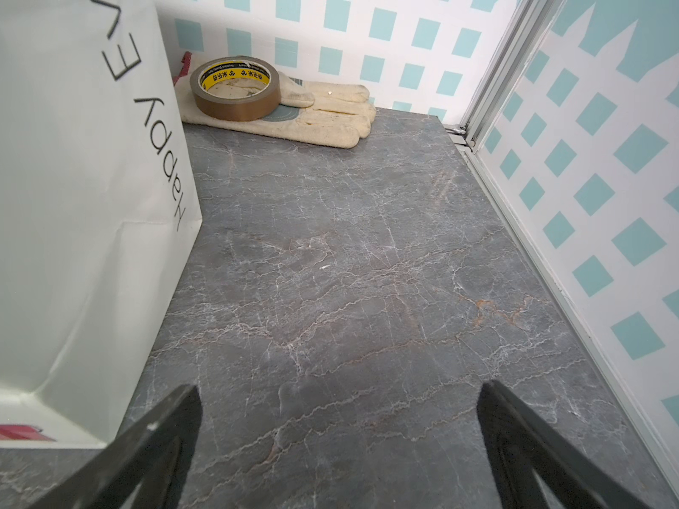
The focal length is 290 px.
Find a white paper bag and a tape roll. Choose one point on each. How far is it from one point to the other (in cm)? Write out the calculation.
White paper bag: at (70, 218), depth ≈ 9.7 cm
Tape roll: at (254, 107), depth ≈ 31.7 cm
Gap across the image ≈ 13.6 cm
Depth gap = 31.7 - 9.7 = 22.0 cm
Distance = √(gap across the image² + depth gap²) = √(13.6² + 22.0²) = 25.9 cm
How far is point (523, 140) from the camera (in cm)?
37.0
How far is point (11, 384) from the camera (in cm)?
8.4
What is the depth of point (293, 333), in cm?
18.9
